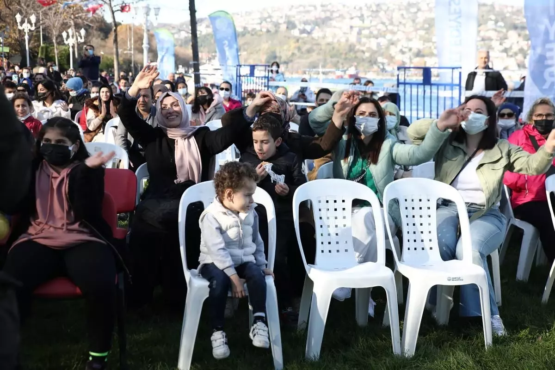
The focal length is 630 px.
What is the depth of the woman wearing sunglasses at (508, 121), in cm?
693.0
